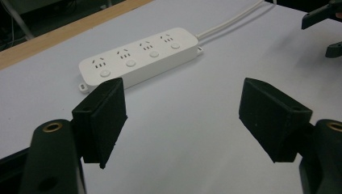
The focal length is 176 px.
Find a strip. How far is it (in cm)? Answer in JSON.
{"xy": [139, 60], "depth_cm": 28.2}
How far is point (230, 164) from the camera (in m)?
0.21
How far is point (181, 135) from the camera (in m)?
0.23
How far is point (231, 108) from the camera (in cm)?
26.1
